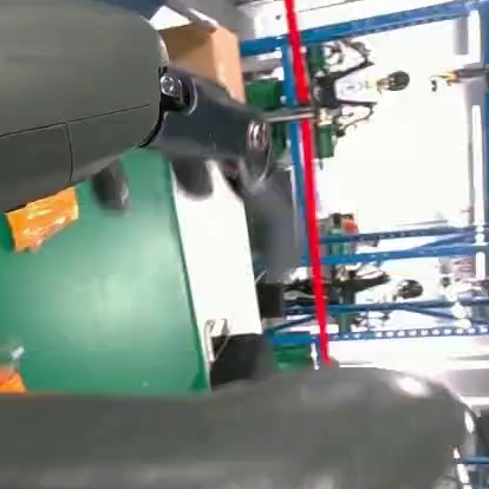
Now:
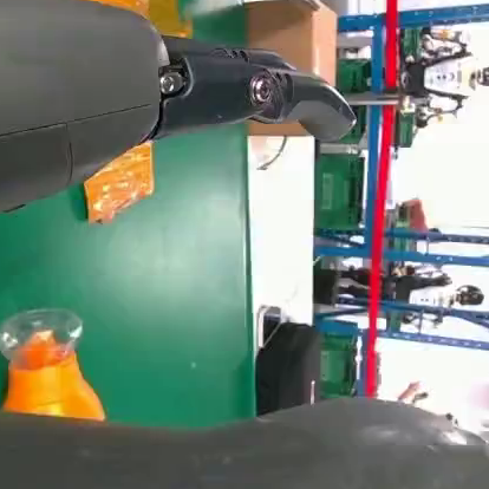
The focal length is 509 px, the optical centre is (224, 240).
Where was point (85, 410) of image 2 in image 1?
hidden
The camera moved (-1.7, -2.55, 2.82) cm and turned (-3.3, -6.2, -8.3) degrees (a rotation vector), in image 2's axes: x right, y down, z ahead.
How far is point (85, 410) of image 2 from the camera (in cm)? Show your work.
In image 1: hidden, so can't triangulate
Estimated depth ≈ 38.5 cm
